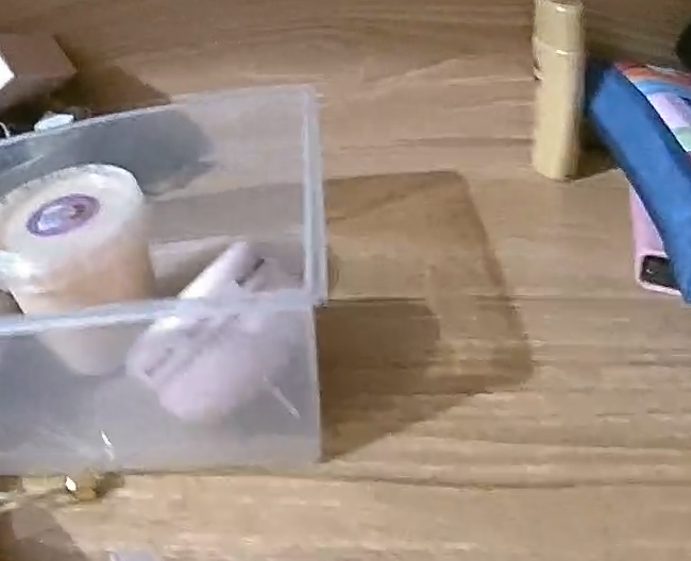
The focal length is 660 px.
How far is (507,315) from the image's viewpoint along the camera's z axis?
0.268 metres

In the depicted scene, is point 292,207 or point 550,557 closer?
point 550,557

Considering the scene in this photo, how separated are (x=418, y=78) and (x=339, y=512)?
0.272 metres

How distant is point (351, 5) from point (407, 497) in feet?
0.912

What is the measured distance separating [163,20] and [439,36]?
160 mm

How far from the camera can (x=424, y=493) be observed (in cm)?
19.9

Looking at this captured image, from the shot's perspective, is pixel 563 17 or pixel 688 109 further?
pixel 563 17

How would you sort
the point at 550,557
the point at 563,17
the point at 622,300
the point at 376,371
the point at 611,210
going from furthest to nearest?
1. the point at 611,210
2. the point at 563,17
3. the point at 622,300
4. the point at 376,371
5. the point at 550,557

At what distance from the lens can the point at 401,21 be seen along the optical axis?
36.2cm

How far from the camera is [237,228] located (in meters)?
0.329

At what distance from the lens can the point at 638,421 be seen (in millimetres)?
218

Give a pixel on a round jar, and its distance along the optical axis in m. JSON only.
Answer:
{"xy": [65, 251], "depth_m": 0.216}

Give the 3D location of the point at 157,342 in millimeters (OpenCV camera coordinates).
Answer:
(-51, 16, 175)

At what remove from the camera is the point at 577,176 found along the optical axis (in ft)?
1.190

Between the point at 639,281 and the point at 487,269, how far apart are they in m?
0.071

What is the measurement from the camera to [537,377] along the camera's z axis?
0.784ft

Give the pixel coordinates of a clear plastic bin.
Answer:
(235, 400)

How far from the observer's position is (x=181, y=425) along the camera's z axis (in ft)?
0.651

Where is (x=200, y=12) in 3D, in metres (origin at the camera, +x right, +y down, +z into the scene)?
(-0.078, -0.163, 0.362)
